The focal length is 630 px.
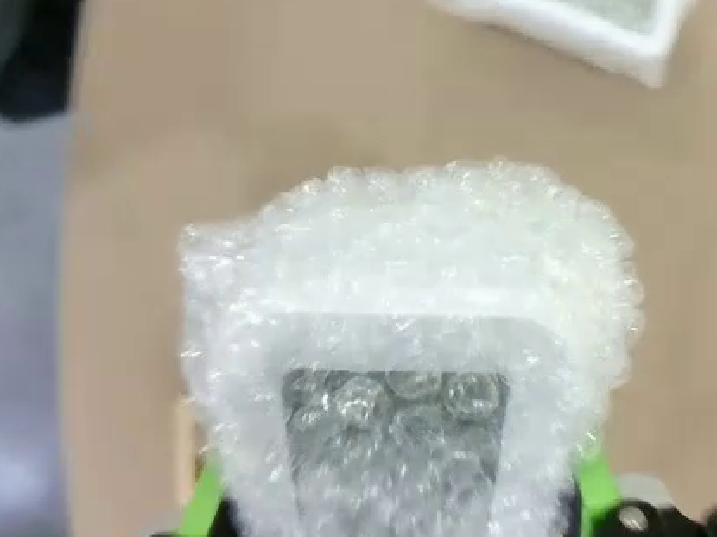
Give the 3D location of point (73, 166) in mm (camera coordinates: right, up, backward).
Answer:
(-226, 79, -458)

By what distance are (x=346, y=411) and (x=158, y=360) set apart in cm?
41.2

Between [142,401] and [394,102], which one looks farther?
[142,401]

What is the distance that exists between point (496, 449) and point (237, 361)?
0.046 meters

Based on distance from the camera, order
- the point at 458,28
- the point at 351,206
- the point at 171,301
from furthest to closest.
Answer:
the point at 171,301 → the point at 458,28 → the point at 351,206

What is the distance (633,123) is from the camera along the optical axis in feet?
1.460

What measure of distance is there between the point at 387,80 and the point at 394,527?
38.0 centimetres

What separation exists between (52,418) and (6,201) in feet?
1.881

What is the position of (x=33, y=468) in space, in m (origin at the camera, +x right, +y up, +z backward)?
(-0.907, -0.555, -1.529)

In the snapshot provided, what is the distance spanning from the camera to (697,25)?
431 millimetres

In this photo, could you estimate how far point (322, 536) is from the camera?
0.378 ft

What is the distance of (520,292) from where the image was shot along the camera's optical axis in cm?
9.6

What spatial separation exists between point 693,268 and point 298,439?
45.5 cm

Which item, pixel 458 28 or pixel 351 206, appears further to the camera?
pixel 458 28

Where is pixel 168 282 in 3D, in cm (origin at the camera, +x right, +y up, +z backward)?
(-14.7, -1.1, -47.0)

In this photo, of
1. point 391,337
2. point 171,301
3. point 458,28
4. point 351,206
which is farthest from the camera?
point 171,301

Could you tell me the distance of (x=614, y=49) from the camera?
38.8 cm

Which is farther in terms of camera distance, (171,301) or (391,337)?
(171,301)

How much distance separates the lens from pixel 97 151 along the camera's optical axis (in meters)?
0.455

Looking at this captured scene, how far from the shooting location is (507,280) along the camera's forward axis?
0.099 metres

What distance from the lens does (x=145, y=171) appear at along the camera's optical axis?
1.501ft

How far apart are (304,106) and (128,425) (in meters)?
0.296

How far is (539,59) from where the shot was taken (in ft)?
1.441
